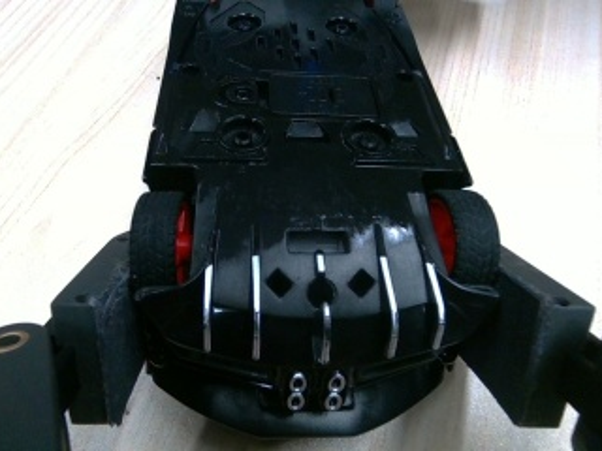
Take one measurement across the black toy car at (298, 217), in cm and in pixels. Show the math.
Actual span ≈ 6.2 cm
Endpoints: (134, 217), (493, 217)
Span in pixels = 493 - 134 = 359 px
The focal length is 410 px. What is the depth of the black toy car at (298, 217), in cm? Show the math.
Depth = focal length × actual span / span in pixels = 410 × 6.2 / 359 = 7.1 cm
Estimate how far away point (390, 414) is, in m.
0.075
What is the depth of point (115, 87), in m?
0.151
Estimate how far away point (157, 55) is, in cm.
15.7
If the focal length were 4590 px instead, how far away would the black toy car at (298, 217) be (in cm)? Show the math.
Depth = focal length × actual span / span in pixels = 4590 × 6.2 / 359 = 79.3 cm
